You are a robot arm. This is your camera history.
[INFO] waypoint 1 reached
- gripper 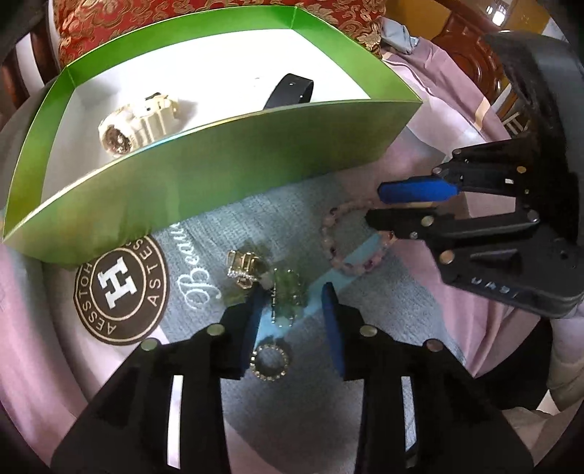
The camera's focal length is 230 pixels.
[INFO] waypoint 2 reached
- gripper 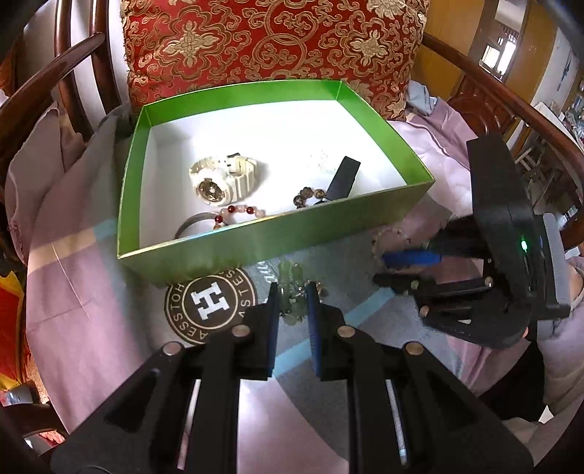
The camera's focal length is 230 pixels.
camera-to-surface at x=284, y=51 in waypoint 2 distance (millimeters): 205
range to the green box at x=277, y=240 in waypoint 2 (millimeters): 174
